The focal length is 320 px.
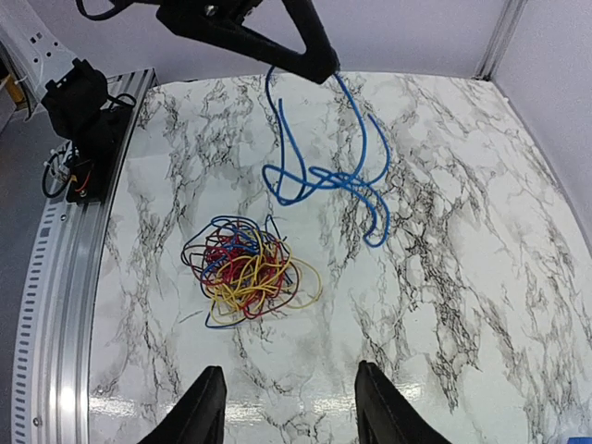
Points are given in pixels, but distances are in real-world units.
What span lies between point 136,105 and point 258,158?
26.5cm

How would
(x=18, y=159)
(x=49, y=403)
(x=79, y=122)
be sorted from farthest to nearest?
(x=18, y=159), (x=79, y=122), (x=49, y=403)

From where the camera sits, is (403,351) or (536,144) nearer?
(403,351)

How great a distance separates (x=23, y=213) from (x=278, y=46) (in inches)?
19.12

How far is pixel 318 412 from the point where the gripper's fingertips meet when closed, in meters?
0.218

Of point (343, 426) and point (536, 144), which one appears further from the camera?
point (536, 144)

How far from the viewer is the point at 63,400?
0.837 feet

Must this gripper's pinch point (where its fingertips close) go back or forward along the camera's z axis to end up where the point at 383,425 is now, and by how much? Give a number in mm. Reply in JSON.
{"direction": "back", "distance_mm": 24}

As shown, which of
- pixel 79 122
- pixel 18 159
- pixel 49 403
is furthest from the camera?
pixel 18 159

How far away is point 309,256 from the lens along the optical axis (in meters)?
0.350

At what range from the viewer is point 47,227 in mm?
370

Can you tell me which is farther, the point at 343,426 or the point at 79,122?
the point at 79,122

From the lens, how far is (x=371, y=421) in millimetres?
80

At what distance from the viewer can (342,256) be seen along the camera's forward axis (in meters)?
0.350

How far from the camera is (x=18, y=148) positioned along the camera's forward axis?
45.8 cm

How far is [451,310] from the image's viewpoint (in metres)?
0.314

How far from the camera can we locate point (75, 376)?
0.271 metres

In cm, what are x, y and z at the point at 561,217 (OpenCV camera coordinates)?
(43.0, -0.3, 37.6)

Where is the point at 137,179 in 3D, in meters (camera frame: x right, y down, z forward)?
(-0.209, -0.055, 0.407)

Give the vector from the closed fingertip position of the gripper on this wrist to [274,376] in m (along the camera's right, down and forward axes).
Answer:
(-0.015, 0.100, 0.191)

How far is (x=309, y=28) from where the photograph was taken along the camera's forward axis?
0.128 m

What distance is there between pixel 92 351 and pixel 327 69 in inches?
13.92

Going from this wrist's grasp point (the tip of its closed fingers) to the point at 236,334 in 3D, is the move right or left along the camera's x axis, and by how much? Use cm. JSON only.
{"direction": "left", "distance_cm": 5.4}

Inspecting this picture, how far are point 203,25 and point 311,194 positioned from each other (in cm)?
28.1

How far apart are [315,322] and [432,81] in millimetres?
493

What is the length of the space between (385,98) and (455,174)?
7.03 inches

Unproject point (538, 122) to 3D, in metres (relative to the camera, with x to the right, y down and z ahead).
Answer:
(0.483, -0.187, 0.464)
